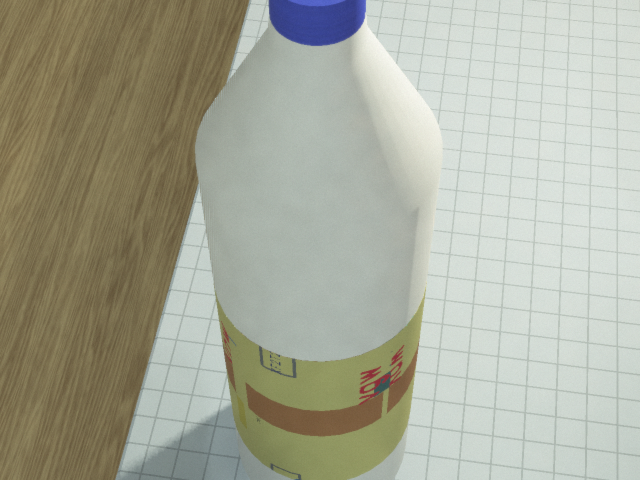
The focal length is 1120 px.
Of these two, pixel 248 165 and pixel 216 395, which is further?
pixel 216 395

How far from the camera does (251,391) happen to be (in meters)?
0.478

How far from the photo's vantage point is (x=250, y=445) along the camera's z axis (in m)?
0.530

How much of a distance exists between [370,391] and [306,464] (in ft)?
0.220

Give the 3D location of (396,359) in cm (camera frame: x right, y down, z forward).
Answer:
(3.1, 4.9, 45.9)

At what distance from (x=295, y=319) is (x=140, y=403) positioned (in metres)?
0.213

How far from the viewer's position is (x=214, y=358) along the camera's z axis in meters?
0.613

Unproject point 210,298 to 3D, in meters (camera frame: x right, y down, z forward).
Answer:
(-0.062, 0.033, 0.636)

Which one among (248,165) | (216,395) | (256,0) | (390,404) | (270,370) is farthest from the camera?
(256,0)

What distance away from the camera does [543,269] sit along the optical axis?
64.6cm

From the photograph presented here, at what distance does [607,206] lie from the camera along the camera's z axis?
26.50 inches

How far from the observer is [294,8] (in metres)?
0.327

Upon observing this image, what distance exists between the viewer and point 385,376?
46.2 cm

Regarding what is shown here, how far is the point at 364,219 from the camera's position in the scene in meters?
0.370

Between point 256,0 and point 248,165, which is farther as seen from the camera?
point 256,0

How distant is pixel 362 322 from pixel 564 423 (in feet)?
0.710

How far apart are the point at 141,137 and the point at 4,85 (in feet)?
0.811

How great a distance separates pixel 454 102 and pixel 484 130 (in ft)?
0.098

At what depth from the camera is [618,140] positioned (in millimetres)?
704

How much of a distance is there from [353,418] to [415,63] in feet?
1.093

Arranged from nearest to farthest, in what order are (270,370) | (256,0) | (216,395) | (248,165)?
(248,165)
(270,370)
(216,395)
(256,0)

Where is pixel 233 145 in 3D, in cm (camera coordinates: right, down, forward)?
(-2.9, -3.1, 37.0)
